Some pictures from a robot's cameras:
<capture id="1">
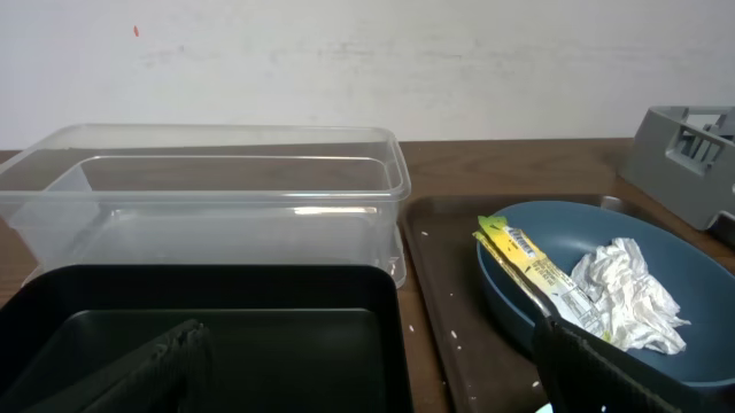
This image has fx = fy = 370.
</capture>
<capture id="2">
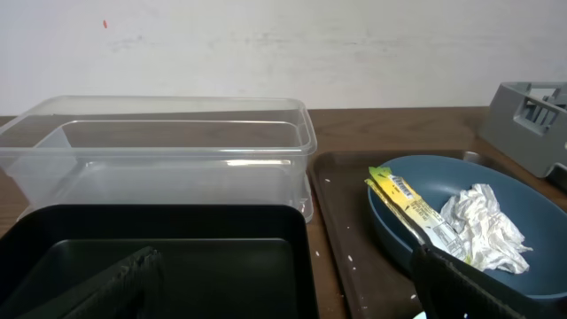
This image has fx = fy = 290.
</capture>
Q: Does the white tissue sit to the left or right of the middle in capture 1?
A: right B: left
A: A
